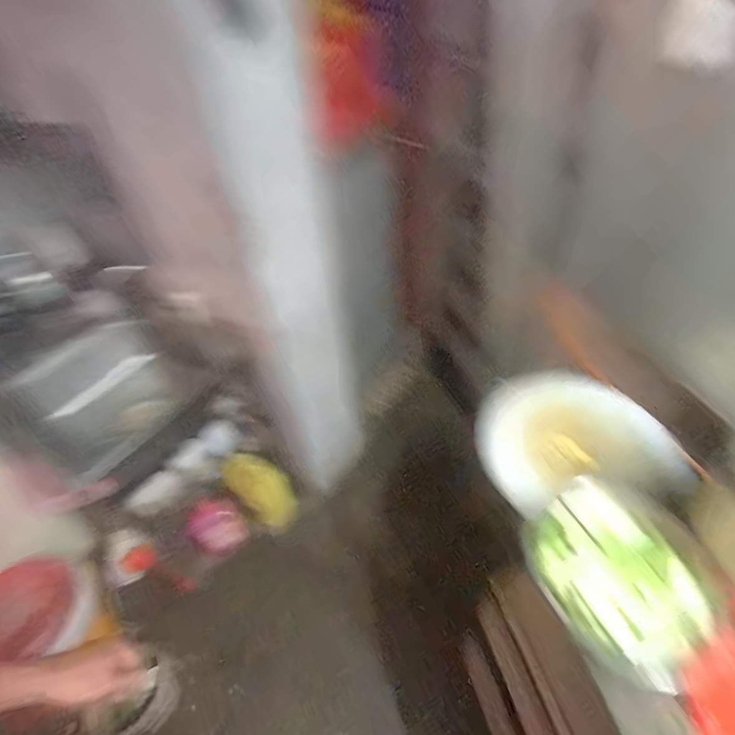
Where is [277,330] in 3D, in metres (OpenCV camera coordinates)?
(-0.290, -0.118, 1.356)

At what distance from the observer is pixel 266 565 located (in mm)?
1379

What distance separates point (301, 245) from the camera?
4.354 ft

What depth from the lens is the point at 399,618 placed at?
1.201m

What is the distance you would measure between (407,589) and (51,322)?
1298mm

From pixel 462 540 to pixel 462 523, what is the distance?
44 mm

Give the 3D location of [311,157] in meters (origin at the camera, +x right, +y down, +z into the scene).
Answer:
(-0.146, -0.548, 1.100)

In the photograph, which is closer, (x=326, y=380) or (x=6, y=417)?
(x=6, y=417)

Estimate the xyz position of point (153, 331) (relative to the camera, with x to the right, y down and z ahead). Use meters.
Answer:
(-0.622, -0.104, 1.222)

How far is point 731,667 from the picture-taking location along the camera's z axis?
20.63 inches

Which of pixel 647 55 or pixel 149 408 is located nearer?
pixel 647 55

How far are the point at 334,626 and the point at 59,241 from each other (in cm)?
139.9

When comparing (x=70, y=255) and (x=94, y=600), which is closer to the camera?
(x=94, y=600)

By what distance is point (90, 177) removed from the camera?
1062 mm

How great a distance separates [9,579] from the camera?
3.597 feet

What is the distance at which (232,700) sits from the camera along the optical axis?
3.741 feet

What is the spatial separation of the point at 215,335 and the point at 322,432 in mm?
520

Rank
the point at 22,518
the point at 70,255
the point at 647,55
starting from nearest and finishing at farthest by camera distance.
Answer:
1. the point at 647,55
2. the point at 22,518
3. the point at 70,255

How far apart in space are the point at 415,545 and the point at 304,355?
700mm

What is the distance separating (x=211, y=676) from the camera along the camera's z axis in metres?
1.178

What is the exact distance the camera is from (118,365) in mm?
1223

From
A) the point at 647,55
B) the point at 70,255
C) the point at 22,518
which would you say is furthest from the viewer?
the point at 70,255

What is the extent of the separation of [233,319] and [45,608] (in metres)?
0.920
